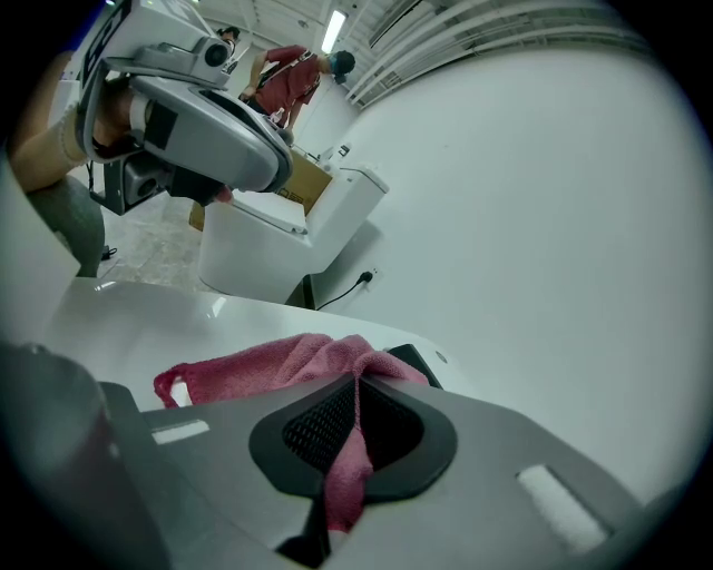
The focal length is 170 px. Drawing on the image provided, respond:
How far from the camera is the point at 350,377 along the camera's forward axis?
99 mm

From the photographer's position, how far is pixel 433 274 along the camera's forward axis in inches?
16.97

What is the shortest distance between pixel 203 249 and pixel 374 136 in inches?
65.63

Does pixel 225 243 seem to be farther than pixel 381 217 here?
No

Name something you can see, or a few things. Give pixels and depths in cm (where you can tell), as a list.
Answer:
- cloth (262, 366): 10.8 cm
- lid (121, 316)

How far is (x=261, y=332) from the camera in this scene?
120mm

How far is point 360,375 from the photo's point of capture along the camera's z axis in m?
0.104

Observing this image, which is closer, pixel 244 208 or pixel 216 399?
pixel 216 399

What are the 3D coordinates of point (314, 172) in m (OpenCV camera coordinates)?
(-0.218, -0.601, 0.766)

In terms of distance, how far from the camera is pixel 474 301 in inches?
12.89

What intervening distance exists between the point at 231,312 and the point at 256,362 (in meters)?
0.046

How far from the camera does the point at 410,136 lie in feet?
2.610

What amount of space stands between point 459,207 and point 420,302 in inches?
12.23

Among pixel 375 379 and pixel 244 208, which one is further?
pixel 244 208

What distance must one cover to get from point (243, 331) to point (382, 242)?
59.7cm

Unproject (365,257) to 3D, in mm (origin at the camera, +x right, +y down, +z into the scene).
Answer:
(39, -119, 682)

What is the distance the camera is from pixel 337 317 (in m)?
0.183

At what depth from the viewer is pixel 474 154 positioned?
1.421 feet
